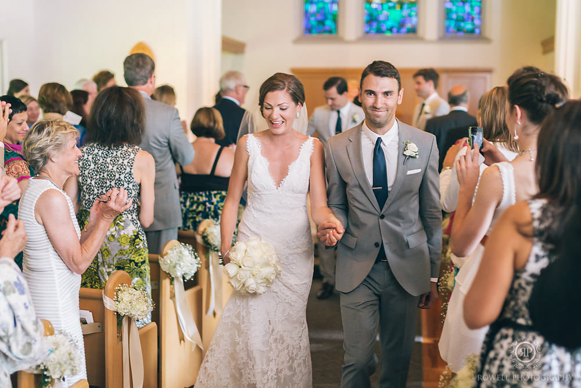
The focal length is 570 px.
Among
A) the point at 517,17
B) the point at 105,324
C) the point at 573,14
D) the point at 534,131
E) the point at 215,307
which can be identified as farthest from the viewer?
the point at 517,17

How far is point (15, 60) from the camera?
801cm

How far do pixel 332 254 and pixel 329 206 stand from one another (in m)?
2.95

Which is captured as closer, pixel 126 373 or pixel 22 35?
pixel 126 373

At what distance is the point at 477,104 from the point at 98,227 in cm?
1128

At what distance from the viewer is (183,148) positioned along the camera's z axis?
4273 mm

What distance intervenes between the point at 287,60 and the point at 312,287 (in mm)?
7593

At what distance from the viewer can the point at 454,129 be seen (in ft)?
16.3

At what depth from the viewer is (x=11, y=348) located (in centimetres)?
187

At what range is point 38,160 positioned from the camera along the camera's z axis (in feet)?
8.46

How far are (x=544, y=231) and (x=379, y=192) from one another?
1391mm

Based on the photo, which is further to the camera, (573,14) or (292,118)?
(573,14)

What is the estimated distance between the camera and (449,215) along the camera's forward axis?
4559mm

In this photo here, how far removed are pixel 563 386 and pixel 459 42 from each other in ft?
39.2

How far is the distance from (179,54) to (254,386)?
575 cm

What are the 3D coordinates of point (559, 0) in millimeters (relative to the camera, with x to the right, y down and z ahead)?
(3666, -2640, 7840)

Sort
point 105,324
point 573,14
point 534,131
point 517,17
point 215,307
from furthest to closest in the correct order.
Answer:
point 517,17
point 573,14
point 215,307
point 105,324
point 534,131

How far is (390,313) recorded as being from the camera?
120 inches

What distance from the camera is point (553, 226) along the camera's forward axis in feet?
5.19

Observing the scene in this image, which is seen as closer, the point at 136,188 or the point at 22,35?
the point at 136,188

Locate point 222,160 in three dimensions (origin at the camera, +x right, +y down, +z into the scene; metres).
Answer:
(-0.55, -0.27, 4.61)

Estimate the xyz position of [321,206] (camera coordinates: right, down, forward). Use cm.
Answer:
(16, 7, 308)

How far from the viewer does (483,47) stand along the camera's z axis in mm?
12555
